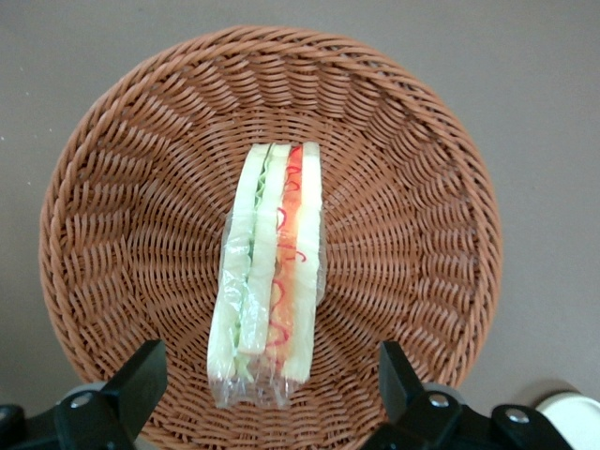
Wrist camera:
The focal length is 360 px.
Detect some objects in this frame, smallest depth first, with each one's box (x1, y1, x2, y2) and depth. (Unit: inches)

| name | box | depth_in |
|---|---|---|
| wrapped sandwich | [207, 142, 325, 407] | 6.8 |
| brown wicker basket | [39, 26, 502, 449] | 10.5 |
| white round object | [537, 393, 600, 450] | 12.1 |

